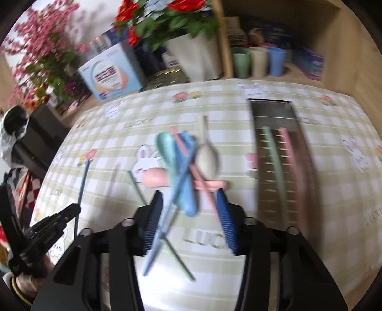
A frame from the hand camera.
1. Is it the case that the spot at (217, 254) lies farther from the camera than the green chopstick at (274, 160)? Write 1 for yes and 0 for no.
0
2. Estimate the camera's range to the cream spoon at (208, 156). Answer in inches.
That's 9.3 in.
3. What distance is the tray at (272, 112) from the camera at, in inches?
10.3 in, roughly.
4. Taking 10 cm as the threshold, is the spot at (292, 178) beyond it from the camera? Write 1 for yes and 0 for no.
1
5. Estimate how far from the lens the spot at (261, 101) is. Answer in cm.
Looks like 25.1 cm.
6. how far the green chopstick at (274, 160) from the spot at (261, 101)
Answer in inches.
My estimate is 4.8 in.
